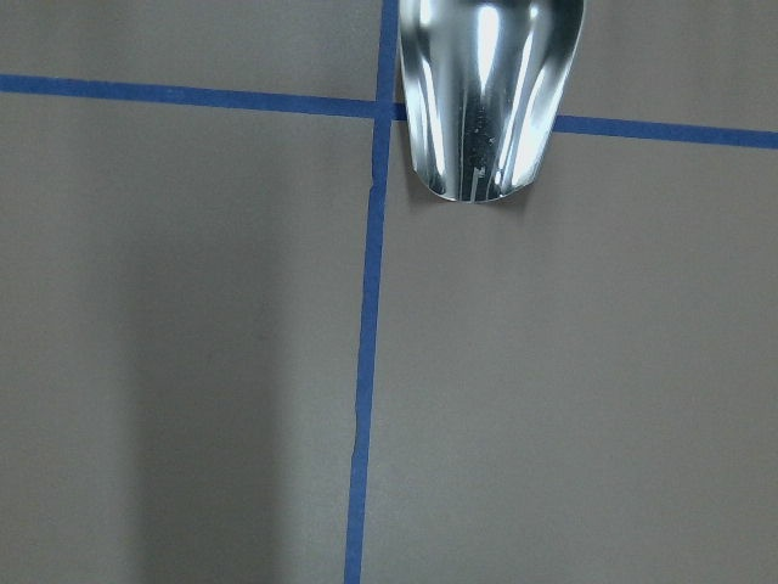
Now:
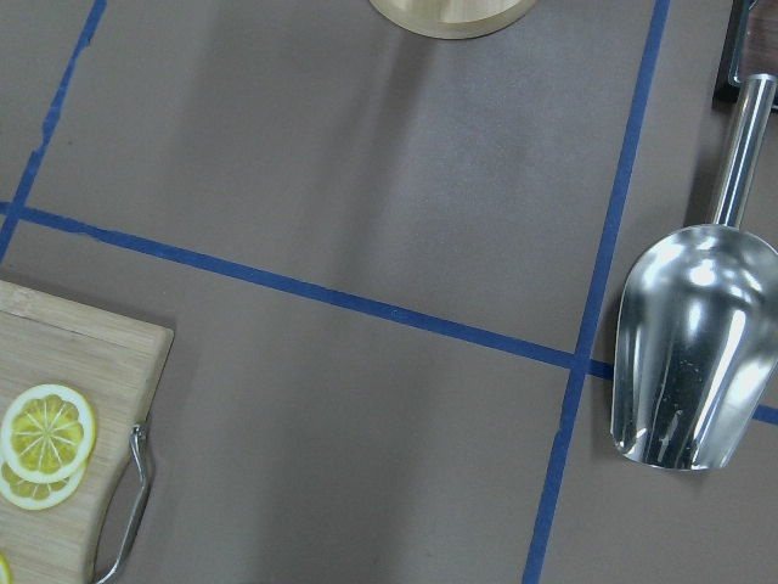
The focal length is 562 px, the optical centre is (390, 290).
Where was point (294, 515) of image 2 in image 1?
[115, 329]
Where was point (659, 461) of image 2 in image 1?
[473, 195]
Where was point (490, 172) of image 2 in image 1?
out of view
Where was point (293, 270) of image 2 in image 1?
[42, 66]
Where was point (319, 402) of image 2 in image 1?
[110, 209]
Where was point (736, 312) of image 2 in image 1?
[524, 10]
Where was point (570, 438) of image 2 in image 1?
[385, 192]
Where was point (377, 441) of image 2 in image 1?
[184, 236]
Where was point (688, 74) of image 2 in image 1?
out of view
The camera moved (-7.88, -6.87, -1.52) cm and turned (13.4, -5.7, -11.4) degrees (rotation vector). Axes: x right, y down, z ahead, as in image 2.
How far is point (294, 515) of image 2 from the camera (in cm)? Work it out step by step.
In image 1: (115, 329)
Lens distortion: small
Without the rotation = (115, 329) rotated by (-13.4, 5.7, 11.4) degrees = (158, 410)
Disparity in x = 158 − 294 = -136 px
Pixels from centre = 158 − 390 = -232 px
Depth = (focal length × move right − pixels from centre × move ahead) / disparity = (562 × (-7.88) − (-232) × (-1.52)) / (-136) = (-4428.56 − 352.64) / (-136) = -4781.2 / (-136) = 35.2 cm
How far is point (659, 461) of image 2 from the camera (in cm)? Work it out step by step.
In image 1: (473, 195)
Lens distortion: small
Without the rotation = (473, 195) rotated by (-13.4, 5.7, 11.4) degrees = (534, 350)
Disparity in x = 534 − 659 = -125 px
Pixels from centre = 534 − 390 = 144 px
Depth = (focal length × move right − pixels from centre × move ahead) / disparity = (562 × (-7.88) − 144 × (-1.52)) / (-125) = (-4428.56 − (-218.88)) / (-125) = -4209.68 / (-125) = 33.7 cm
